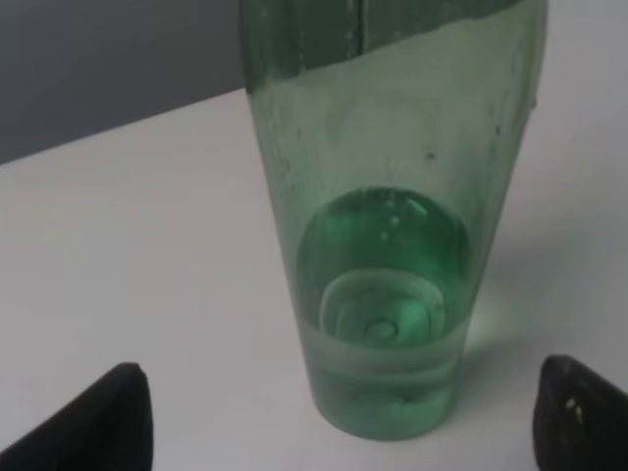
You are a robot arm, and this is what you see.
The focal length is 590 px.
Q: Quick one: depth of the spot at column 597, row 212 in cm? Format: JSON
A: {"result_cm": 29.5}
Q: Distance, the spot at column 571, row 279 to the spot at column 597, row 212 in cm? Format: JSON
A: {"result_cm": 4.8}
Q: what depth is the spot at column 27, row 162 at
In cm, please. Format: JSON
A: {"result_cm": 34.4}
